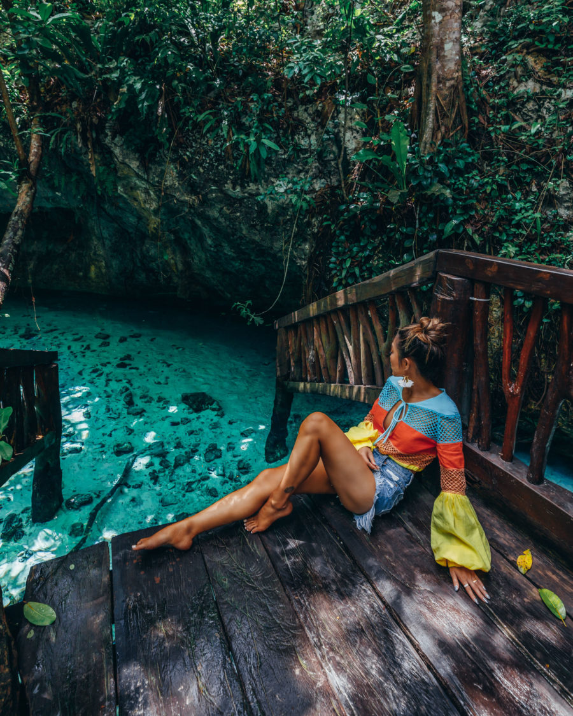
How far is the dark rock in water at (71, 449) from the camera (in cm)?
408.0
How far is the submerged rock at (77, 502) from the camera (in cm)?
350.0
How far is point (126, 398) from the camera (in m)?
4.975
